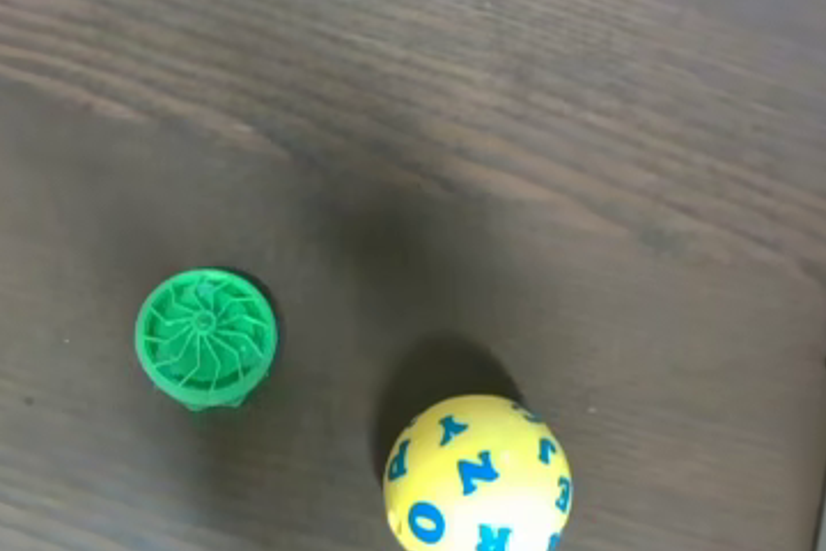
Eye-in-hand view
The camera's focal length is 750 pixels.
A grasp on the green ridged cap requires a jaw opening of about 5 cm.
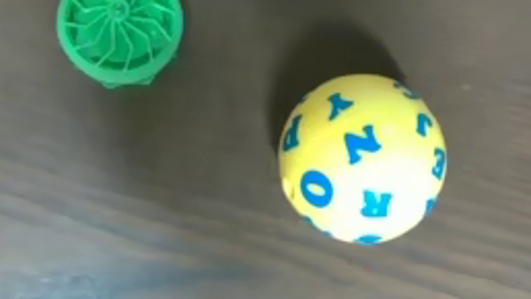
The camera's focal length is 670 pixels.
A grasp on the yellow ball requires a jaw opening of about 6 cm.
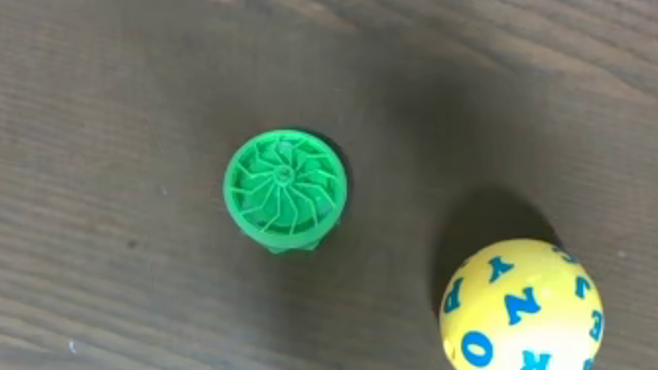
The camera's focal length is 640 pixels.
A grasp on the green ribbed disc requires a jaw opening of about 5 cm.
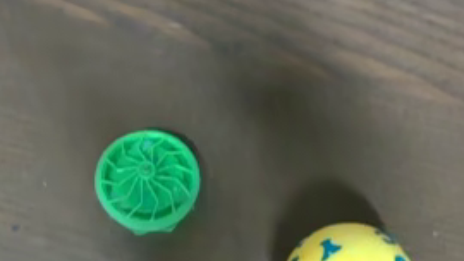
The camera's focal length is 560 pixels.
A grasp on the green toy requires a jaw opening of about 5 cm.
